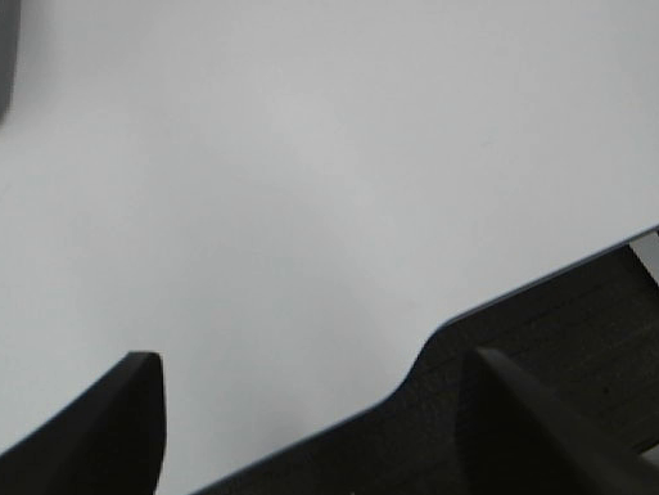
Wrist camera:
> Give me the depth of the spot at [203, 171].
0.392 meters
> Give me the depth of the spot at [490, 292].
0.371 meters
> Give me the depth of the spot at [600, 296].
1.161 meters
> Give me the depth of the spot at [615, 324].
1.143 meters
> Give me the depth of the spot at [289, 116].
0.410 meters
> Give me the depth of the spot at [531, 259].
0.380 meters
